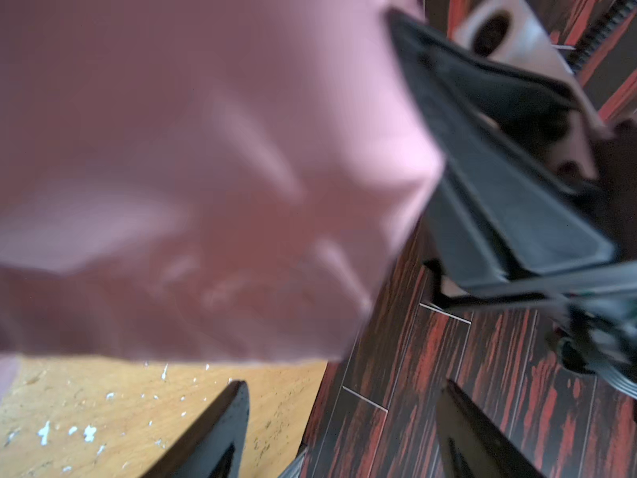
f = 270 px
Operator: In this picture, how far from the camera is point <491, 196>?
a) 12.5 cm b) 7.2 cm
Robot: b) 7.2 cm
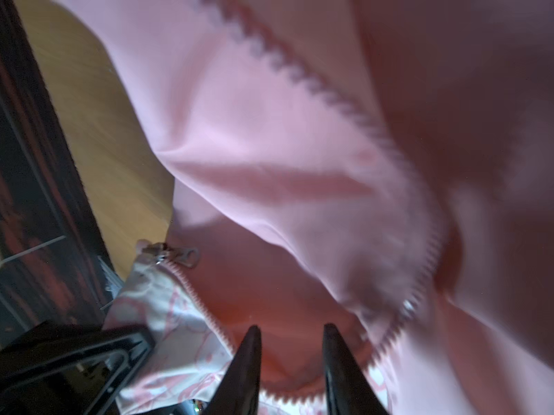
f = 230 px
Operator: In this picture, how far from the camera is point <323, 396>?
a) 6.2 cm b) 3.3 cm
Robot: a) 6.2 cm
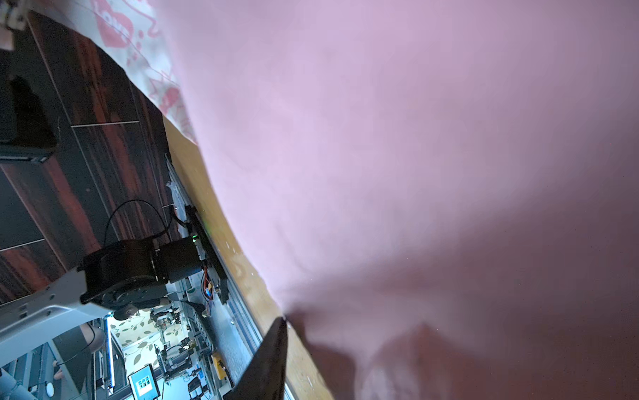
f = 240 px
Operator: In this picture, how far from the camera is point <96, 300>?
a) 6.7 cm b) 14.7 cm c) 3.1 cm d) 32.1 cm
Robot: d) 32.1 cm
